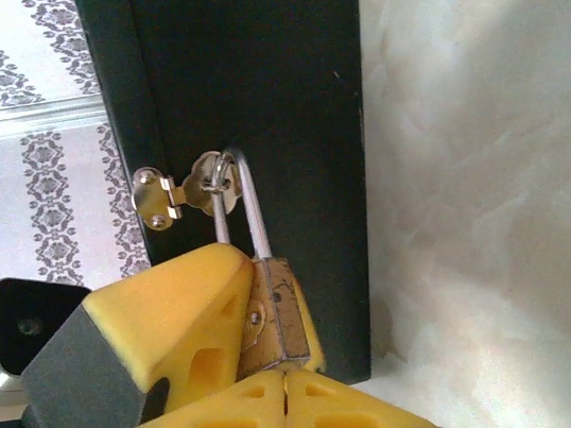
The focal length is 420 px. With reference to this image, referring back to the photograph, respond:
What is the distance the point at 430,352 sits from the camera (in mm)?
135

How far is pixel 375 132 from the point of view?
14.5 centimetres

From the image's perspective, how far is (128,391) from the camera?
82mm

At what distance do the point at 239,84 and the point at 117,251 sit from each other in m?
0.67

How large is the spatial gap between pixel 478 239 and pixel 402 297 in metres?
0.06

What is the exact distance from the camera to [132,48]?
0.12m

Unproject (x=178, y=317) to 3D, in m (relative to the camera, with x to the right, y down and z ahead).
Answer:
(-0.024, 0.023, 0.091)

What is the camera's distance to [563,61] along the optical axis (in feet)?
0.23

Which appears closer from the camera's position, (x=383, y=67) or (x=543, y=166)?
(x=543, y=166)

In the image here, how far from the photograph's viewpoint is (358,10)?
13.7 centimetres

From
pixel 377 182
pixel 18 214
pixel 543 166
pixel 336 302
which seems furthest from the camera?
pixel 18 214

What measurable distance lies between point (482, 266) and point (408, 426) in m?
0.05

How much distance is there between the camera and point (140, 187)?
12.8 cm

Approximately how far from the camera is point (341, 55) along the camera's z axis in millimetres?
139

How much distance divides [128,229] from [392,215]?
0.68 metres

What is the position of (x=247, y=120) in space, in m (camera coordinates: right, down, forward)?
(-0.012, -0.030, 0.137)

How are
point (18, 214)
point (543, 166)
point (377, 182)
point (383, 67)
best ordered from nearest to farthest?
1. point (543, 166)
2. point (383, 67)
3. point (377, 182)
4. point (18, 214)

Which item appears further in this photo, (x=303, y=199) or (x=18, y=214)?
(x=18, y=214)

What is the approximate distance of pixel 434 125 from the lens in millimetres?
109

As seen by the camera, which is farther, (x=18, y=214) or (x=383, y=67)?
(x=18, y=214)

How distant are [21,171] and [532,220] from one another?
0.84 metres

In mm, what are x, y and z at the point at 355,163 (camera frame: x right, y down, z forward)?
(26, -19, 155)

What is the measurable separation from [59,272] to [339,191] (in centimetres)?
69.8
